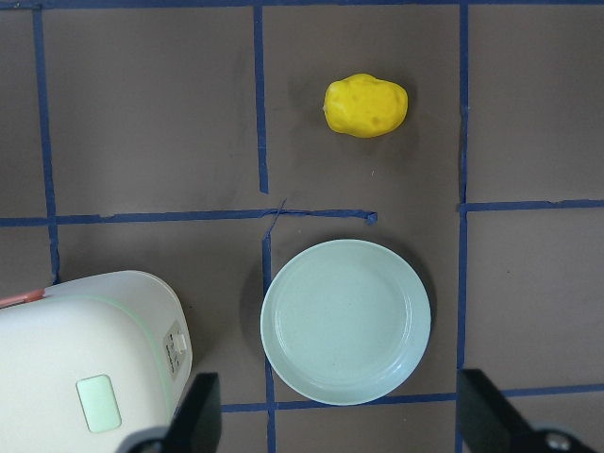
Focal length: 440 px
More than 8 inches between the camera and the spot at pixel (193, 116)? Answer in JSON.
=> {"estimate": true}
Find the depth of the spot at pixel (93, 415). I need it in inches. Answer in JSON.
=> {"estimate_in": 13.3}
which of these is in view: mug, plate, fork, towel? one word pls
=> Plate
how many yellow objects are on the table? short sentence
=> There is one yellow object.
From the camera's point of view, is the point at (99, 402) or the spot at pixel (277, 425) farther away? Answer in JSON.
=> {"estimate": "spot at pixel (277, 425)"}
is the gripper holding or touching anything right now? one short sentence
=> The gripper isn't holding anything.
